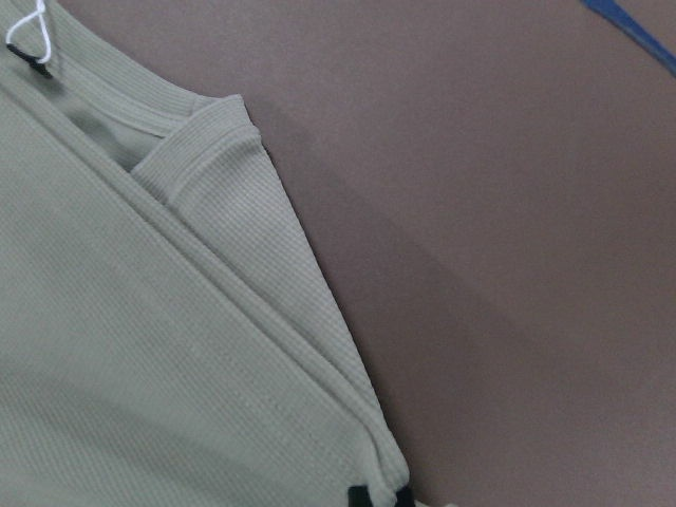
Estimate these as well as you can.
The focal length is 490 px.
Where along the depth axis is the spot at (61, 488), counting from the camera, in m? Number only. 0.199
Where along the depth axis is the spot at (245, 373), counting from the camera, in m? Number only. 0.190
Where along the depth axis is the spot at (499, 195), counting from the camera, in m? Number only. 0.204
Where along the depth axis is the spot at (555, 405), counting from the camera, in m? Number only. 0.196
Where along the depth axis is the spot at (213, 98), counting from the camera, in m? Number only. 0.214
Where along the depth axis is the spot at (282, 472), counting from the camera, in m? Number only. 0.179
